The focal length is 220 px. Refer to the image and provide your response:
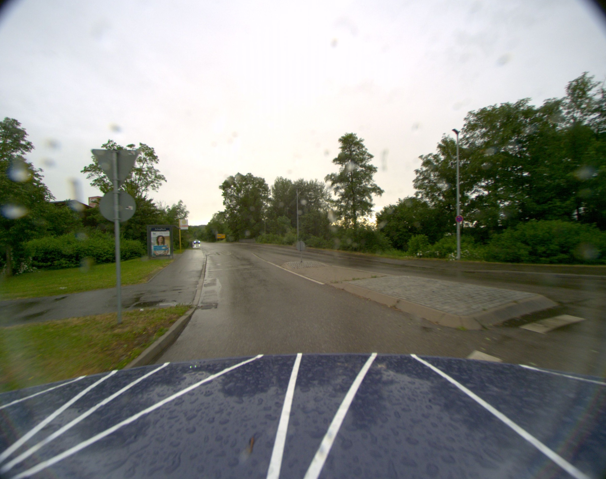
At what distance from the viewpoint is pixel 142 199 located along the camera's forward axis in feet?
73.2

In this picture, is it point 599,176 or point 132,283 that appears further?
point 599,176

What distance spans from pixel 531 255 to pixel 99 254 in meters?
27.0

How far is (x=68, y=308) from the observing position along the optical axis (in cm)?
596

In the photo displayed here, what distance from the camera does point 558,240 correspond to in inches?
425

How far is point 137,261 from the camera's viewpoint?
1540 cm

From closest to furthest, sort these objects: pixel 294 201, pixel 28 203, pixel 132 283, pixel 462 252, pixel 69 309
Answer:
pixel 69 309 < pixel 132 283 < pixel 28 203 < pixel 462 252 < pixel 294 201

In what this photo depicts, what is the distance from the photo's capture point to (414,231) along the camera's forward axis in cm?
2118

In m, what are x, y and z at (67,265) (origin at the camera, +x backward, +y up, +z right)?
(-14.13, -1.70, -15.30)

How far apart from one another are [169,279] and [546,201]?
21.7m

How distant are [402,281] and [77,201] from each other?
41.9 metres

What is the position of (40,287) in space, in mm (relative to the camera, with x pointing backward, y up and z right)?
(-8353, -1854, -10107)

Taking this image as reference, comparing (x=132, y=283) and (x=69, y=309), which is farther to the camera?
(x=132, y=283)

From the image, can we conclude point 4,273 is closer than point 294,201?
Yes

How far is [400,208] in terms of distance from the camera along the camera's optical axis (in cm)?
2219

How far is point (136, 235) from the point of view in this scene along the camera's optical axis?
69.4 feet

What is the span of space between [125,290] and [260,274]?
17.1 ft

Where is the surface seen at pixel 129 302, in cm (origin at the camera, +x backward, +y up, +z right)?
(-655, -189, -523)

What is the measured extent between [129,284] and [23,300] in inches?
104

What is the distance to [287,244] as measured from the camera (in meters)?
33.7

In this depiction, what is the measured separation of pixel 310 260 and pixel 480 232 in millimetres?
12095

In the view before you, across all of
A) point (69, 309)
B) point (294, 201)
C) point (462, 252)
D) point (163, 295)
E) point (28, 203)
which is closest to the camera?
point (69, 309)

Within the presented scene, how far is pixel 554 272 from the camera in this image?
896 centimetres
